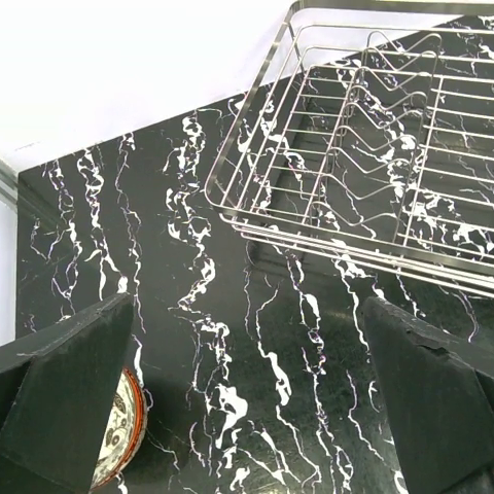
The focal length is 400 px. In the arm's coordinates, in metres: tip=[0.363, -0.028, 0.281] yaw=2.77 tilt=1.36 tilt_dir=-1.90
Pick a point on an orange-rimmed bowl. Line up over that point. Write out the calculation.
Orange-rimmed bowl: at (125, 433)
Spot straight below the gripper: (304, 400)
Error right in the picture ≈ -0.151 m
Error up in the picture ≈ -0.033 m
Picture right, in the arm's axes = (cos(yaw), sin(yaw)) = (cos(2.77), sin(2.77)) = (-0.932, 0.363)
Picture up, in the arm's axes = (-sin(yaw), cos(yaw)) = (-0.363, -0.932)
Move = error right × picture right + error up × picture up = -0.151 × (-0.932, 0.363) + (-0.033) × (-0.363, -0.932) = (0.153, -0.024) m
New position = tip + move = (0.363, -0.028) + (0.153, -0.024) = (0.516, -0.052) m
Distance to move = √(0.153² + (-0.024)²) = 0.155 m
Lined up already (within 0.02 m)? 0.155 ≥ 0.02, so no
